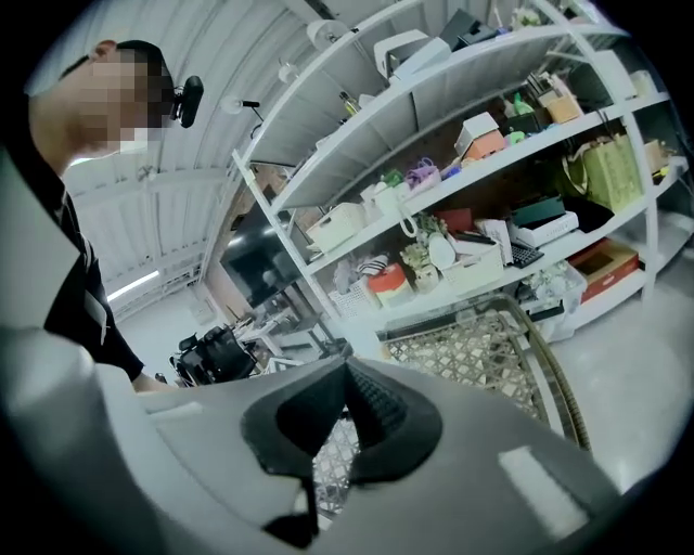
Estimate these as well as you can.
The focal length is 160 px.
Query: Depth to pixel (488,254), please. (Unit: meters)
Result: 0.47 meters.
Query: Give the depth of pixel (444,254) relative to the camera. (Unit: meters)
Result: 0.54 meters.
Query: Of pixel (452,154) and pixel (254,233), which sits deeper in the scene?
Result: Pixel (254,233).
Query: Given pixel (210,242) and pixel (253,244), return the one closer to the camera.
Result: Pixel (253,244).
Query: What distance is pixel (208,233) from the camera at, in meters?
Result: 2.76 meters.
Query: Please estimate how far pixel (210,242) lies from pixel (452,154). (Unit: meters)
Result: 3.60 meters.
